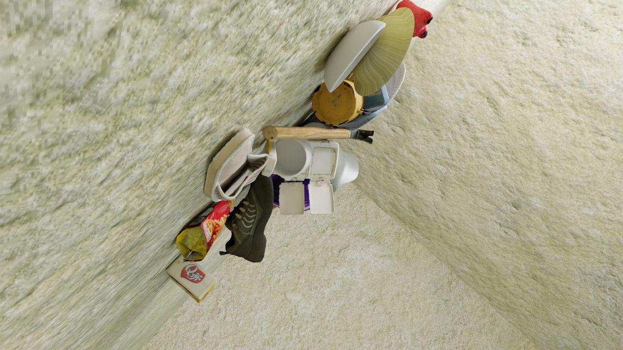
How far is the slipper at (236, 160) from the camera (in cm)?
73.3
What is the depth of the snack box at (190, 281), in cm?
116.2
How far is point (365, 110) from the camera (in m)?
1.05
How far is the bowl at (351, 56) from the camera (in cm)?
78.1
